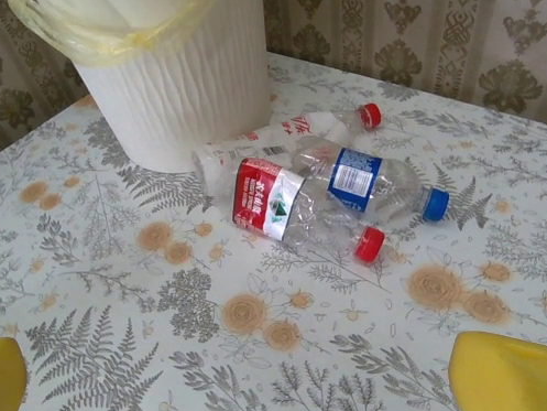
> To slide the red cap at 369,247 to the horizontal centre of the photo, which way should it move, right or left?
left
> Of two statements, 'the red cap at 369,247 is left of the centre' and 'the red cap at 369,247 is right of the centre', which is true, the second or the first?
the second
> Right or left: which direction should I push the bottle at 381,187 to close its gap with the photo's centre line?
left
